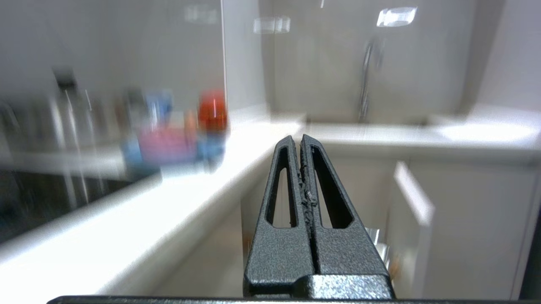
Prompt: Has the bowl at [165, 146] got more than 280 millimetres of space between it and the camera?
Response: Yes.

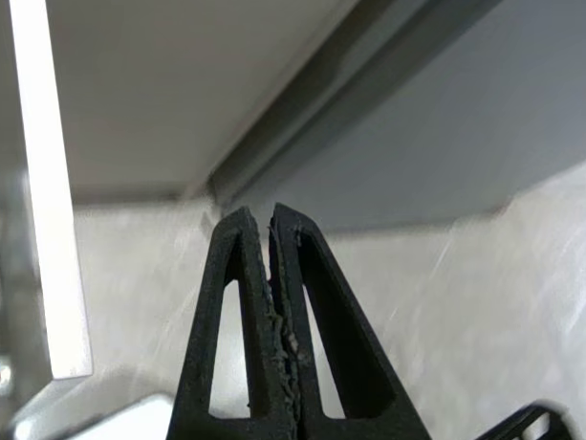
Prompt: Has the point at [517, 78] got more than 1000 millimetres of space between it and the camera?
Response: No.

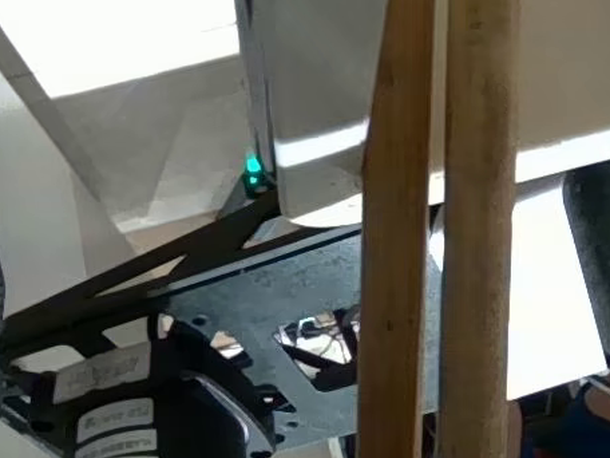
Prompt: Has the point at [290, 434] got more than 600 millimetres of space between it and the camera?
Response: No.

